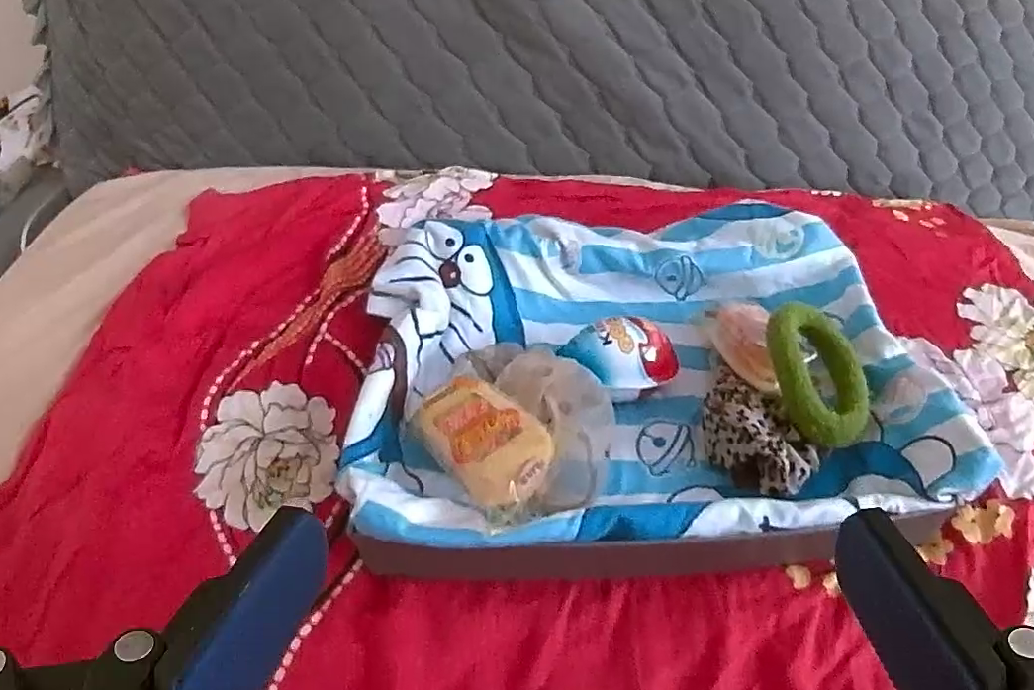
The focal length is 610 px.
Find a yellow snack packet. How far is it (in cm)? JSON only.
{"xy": [482, 437], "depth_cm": 23.9}
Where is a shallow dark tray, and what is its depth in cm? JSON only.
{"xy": [596, 555], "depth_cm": 23.4}
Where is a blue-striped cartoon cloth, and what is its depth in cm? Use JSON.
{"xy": [596, 251], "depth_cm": 38.1}
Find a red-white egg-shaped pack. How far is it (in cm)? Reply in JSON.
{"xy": [629, 355], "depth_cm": 30.1}
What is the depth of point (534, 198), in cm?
48.3
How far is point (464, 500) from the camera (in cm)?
25.1
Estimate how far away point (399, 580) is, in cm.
24.1
